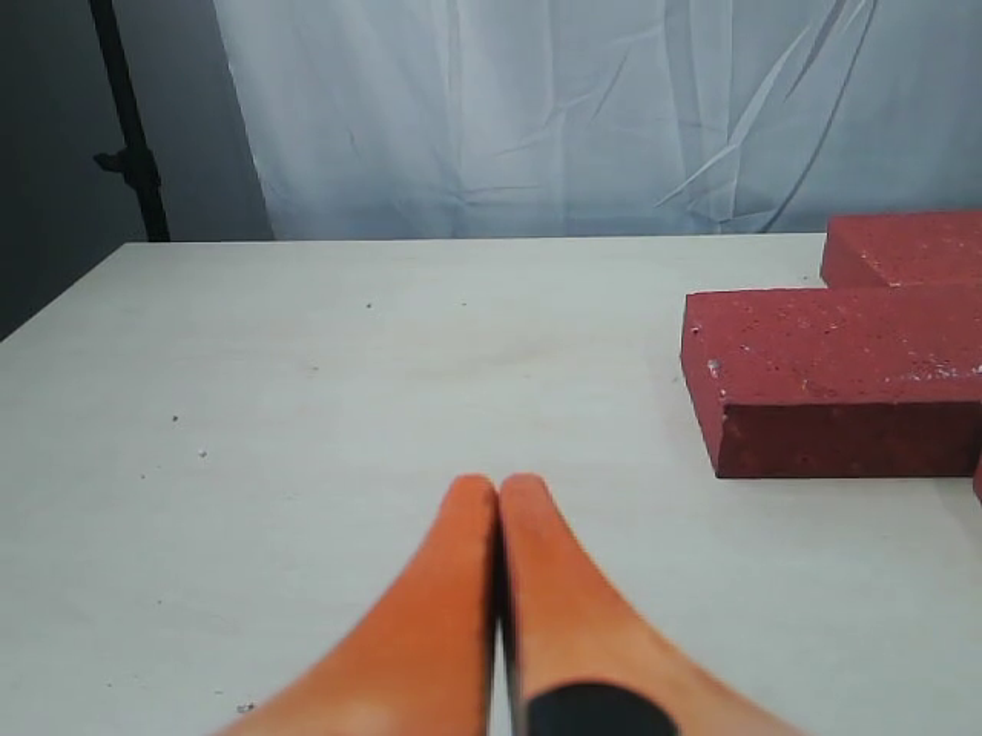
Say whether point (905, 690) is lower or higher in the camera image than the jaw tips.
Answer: Lower
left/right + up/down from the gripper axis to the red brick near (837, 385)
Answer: 17.7 cm right, 9.0 cm down
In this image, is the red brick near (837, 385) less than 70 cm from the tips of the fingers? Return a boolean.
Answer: True
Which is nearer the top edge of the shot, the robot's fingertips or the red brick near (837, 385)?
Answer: The red brick near (837, 385)
